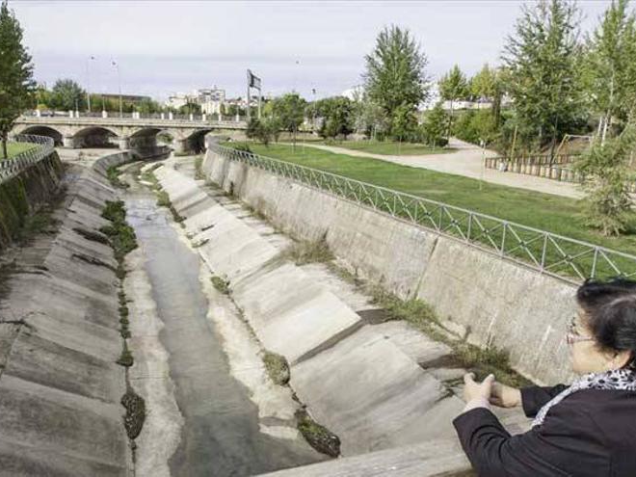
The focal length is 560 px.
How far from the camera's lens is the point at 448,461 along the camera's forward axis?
8.46 feet

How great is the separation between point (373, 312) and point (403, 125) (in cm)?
3995

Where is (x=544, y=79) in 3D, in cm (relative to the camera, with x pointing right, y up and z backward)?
(1809, 1268, -4434)

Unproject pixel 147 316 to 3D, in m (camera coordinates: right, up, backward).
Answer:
(-6.78, -3.11, -22.22)

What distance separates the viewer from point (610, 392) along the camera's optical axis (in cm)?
237

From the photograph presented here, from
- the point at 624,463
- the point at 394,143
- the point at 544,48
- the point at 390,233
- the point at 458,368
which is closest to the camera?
the point at 624,463

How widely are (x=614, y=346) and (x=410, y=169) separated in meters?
38.0

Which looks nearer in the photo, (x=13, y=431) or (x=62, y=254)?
(x=13, y=431)

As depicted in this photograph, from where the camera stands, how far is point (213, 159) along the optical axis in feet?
180

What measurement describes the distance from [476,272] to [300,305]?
678 centimetres

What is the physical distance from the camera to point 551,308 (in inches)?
545

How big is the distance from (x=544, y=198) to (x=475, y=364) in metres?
15.8

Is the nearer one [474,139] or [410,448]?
[410,448]

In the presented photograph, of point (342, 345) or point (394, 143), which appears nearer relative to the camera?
point (342, 345)

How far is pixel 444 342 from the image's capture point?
1615 centimetres

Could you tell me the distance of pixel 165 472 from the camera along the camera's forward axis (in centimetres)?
1288

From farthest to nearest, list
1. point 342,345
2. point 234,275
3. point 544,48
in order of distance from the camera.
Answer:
1. point 544,48
2. point 234,275
3. point 342,345

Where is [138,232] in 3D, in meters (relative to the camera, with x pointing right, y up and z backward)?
(-11.89, 0.38, -36.83)

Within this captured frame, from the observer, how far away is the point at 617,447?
7.32 ft

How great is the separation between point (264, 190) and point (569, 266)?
24151mm

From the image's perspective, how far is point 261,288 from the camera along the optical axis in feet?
77.1

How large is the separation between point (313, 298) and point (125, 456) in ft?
29.8

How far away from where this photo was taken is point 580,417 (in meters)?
2.30
